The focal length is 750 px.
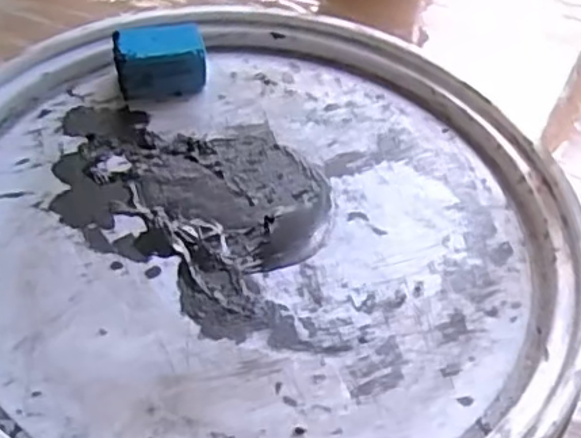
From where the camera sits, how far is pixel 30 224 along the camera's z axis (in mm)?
319

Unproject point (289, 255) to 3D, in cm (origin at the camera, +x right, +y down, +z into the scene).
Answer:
(-0.1, 1.6, 32.4)

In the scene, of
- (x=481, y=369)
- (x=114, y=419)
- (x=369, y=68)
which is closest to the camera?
(x=114, y=419)

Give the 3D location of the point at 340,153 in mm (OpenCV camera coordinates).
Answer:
(24, -32, 370)

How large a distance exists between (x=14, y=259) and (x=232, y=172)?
105 mm

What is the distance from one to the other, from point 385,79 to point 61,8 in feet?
0.690

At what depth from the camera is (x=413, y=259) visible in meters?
0.330

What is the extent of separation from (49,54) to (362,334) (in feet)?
0.708

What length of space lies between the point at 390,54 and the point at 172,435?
0.243 m

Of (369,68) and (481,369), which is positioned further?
(369,68)

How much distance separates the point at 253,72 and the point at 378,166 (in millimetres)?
91

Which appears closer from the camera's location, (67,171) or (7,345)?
(7,345)

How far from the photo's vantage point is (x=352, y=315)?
306 mm

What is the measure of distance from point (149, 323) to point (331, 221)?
0.095 meters

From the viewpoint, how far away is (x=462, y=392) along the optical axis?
0.288 m

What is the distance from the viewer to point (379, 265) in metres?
0.326

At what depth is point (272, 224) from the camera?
1.096 feet

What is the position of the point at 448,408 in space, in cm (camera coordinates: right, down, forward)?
(5.9, 7.0, 28.2)

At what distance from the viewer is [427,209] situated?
0.351 meters

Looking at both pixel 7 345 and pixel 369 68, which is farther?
pixel 369 68

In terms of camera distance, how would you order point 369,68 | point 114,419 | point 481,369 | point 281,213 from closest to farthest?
point 114,419 < point 481,369 < point 281,213 < point 369,68

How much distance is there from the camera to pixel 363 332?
30.1 cm

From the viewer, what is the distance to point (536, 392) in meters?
0.281
